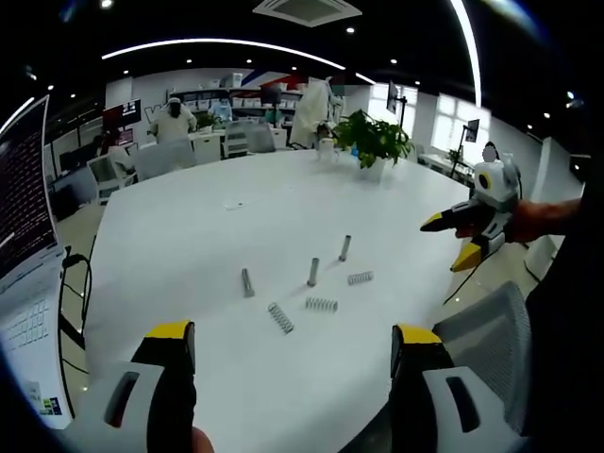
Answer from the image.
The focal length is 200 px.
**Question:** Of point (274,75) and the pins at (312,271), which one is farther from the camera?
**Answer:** point (274,75)

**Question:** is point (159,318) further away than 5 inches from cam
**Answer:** yes

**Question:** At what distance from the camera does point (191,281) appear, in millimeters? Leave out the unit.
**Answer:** 329

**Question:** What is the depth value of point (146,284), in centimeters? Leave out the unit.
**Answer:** 30.3

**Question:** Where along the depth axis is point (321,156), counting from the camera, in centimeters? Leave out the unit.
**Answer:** 107.3

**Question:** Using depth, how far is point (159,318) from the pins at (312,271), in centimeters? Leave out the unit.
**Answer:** 27.5

